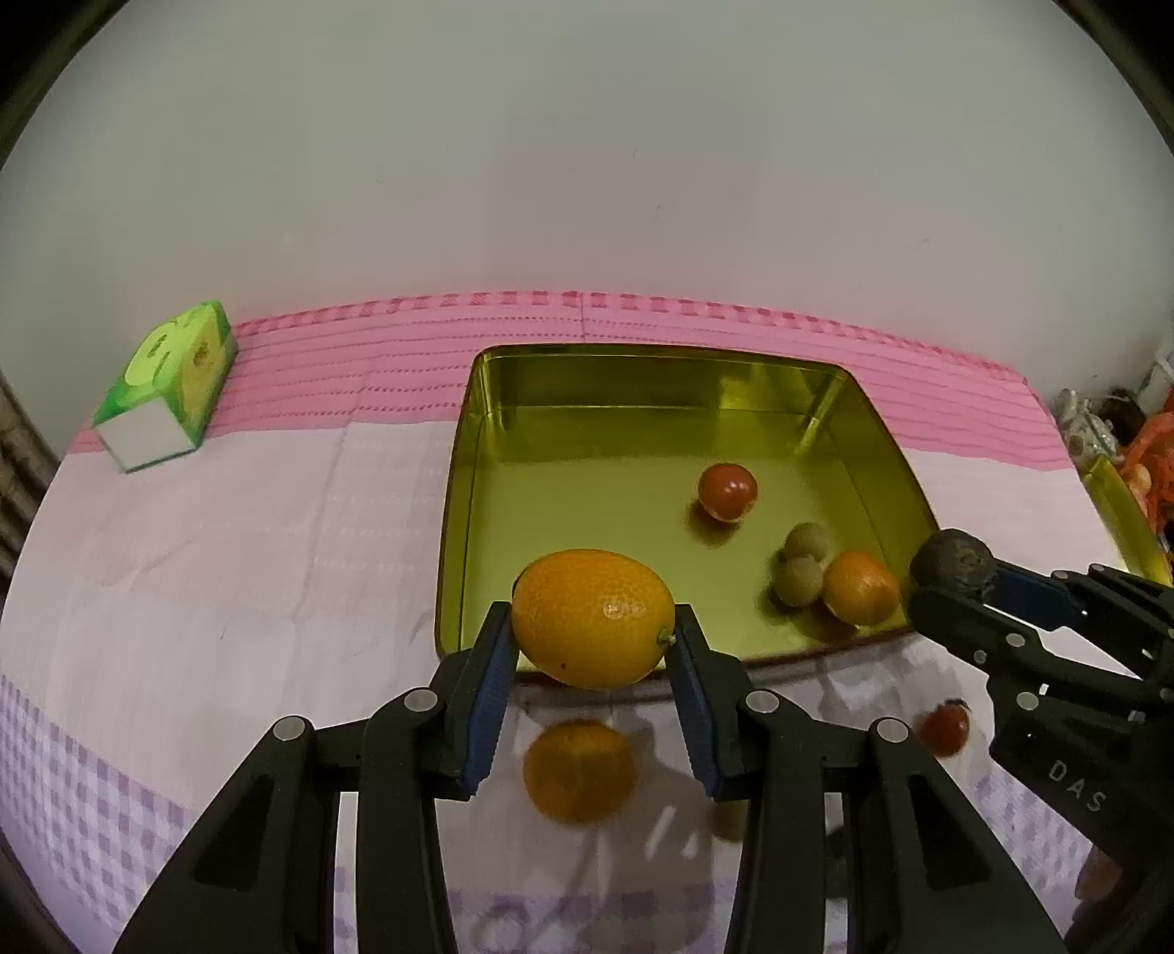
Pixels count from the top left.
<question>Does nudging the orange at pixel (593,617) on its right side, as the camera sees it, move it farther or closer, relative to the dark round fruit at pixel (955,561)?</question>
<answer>Farther</answer>
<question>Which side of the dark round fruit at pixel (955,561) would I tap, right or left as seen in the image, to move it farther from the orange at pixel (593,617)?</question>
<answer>Left</answer>
